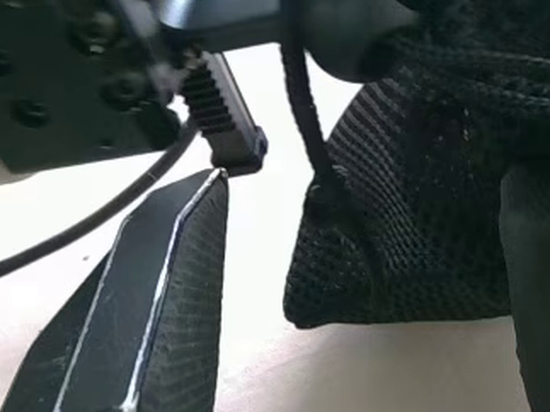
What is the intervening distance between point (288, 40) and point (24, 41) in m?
0.036

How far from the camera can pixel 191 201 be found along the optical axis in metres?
0.094

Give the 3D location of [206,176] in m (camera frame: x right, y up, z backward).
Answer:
(-0.010, 0.005, -0.103)

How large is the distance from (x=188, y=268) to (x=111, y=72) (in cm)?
3.2

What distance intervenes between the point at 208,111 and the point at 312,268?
0.043 m

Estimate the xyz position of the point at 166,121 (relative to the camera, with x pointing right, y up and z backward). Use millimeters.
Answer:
(-16, 13, -104)

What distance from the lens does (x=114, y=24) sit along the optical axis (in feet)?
0.294

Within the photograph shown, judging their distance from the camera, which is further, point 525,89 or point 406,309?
point 406,309

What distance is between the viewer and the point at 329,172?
0.424ft

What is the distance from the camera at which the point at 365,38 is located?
0.290 ft

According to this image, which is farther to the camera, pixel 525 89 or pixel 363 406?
pixel 363 406

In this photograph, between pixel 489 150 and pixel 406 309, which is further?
pixel 406 309

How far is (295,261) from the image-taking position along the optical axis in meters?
0.156

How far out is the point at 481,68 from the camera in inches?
3.33

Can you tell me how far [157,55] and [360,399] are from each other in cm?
11.1

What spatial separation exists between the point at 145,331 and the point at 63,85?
1.85 inches

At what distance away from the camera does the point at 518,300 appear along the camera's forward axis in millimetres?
83

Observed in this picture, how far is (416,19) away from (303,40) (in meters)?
0.017

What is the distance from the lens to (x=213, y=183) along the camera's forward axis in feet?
0.338

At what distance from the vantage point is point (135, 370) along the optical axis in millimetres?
61

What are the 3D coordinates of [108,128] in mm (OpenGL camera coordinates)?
(-25, 12, -105)
